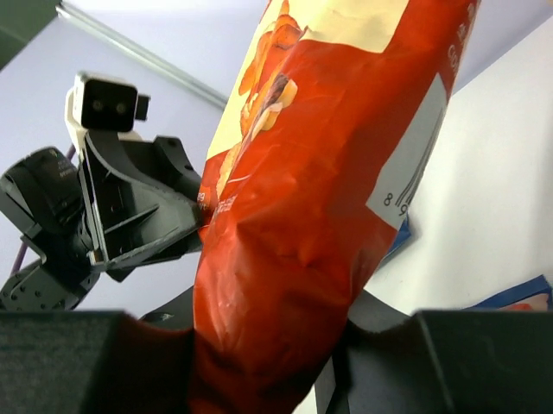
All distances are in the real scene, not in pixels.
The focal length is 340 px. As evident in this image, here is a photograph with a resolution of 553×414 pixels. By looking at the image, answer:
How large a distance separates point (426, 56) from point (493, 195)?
400 mm

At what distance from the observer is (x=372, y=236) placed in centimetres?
8.2

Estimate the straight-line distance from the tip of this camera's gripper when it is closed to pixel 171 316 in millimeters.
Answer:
77

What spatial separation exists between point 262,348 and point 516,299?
1.018 feet

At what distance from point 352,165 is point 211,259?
38 millimetres

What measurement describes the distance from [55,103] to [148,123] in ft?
0.73

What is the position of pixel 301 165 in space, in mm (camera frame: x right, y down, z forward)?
(5, -10, 75)

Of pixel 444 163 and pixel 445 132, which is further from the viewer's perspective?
pixel 445 132

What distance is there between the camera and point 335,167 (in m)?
0.07

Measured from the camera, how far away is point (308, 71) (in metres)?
0.09

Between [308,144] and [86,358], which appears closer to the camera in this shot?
[86,358]

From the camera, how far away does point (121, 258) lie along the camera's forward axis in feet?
0.71

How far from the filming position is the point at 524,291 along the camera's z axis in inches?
11.28

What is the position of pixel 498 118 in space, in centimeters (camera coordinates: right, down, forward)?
(31.5, -13.3, 48.1)

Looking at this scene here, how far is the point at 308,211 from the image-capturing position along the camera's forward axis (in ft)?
0.23

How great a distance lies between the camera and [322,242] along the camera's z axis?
0.07 metres

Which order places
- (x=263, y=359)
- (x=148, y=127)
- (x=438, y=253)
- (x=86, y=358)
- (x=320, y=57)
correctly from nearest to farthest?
(x=86, y=358) → (x=263, y=359) → (x=320, y=57) → (x=438, y=253) → (x=148, y=127)

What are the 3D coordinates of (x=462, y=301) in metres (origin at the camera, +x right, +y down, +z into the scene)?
(0.201, 0.100, 0.368)

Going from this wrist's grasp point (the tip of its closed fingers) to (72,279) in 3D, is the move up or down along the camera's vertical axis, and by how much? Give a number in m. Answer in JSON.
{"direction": "down", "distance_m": 0.044}

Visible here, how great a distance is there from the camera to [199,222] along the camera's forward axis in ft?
0.62

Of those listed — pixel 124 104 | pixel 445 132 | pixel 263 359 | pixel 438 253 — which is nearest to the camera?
pixel 263 359

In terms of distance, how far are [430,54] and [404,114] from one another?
0.02 metres

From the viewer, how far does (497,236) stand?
1.213 ft

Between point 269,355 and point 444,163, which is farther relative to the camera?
point 444,163

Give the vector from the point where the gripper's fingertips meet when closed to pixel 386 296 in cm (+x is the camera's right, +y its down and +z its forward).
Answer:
(16.4, 11.1, 36.3)

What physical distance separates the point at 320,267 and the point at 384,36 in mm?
61

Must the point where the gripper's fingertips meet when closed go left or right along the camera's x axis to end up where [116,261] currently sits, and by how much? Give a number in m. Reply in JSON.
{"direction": "left", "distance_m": 0.104}
